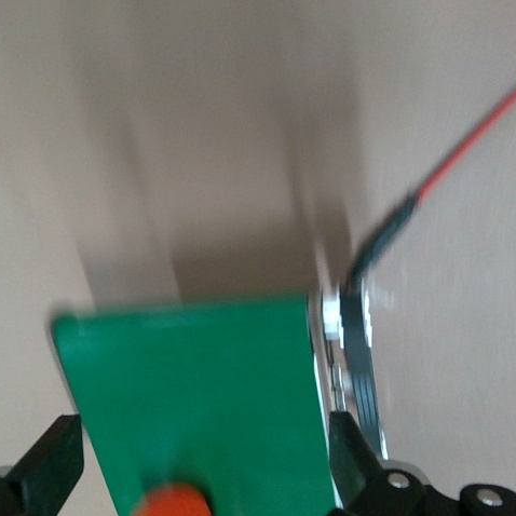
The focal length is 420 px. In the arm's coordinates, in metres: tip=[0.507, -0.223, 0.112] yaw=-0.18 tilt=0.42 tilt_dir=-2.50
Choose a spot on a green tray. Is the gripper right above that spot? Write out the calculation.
Green tray: at (195, 394)
Spot straight below the gripper: (242, 349)
Error right in the image: about -0.026 m
Error up in the image: about -0.031 m
Image right, in the arm's axes = (cos(yaw), sin(yaw)) = (cos(-0.18), sin(-0.18)) = (0.984, -0.179)
Image up, in the arm's axes = (-sin(yaw), cos(yaw)) = (0.179, 0.984)
Move = error right * image right + error up * image up = -0.026 * (0.984, -0.179) + (-0.031) * (0.179, 0.984) = (-0.031, -0.026) m
Goal = tip + move = (0.507, -0.223) + (-0.031, -0.026) = (0.476, -0.249) m
Distance to move = sqrt((-0.031)^2 + (-0.026)^2) = 0.040 m
Lined up (within 0.02 m)? 0.040 >= 0.02, so no
